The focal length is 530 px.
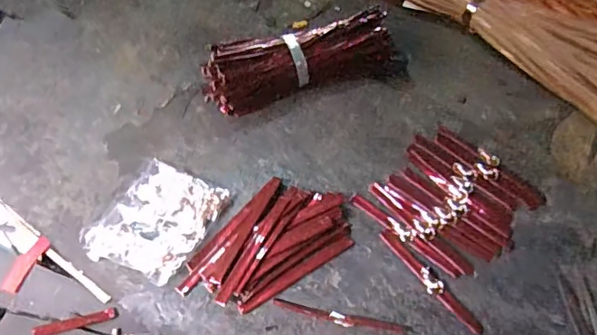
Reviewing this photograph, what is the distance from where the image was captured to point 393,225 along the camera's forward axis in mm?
606

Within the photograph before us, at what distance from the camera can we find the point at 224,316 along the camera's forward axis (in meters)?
0.56

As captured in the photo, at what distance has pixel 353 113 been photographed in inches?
26.77

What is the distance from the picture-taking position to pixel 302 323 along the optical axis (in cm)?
55.4

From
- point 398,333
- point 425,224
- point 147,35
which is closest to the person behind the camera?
point 398,333

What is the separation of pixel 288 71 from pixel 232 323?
1.061 ft

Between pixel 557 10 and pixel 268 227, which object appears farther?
pixel 557 10

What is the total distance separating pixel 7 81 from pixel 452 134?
583 mm

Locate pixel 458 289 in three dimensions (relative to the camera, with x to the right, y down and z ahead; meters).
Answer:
(0.168, 0.129, 0.568)

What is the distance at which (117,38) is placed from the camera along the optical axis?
2.385 feet

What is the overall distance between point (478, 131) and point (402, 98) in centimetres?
10.3

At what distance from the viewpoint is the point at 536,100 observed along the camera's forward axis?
2.341 feet

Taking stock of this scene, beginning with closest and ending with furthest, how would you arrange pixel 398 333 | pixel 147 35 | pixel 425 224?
pixel 398 333
pixel 425 224
pixel 147 35

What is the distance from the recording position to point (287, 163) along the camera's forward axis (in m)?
0.65

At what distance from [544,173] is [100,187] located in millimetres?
534

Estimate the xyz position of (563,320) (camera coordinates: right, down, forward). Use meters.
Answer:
(0.266, 0.154, 0.547)

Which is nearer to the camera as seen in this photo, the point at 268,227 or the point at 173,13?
the point at 268,227

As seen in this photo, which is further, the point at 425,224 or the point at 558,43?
the point at 558,43

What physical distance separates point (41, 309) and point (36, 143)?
21.8 cm

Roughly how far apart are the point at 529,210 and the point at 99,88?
0.55 meters

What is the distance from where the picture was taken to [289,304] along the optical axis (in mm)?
563

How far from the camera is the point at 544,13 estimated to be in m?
0.77

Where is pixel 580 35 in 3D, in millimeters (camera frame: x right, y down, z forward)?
(387, -182, 748)
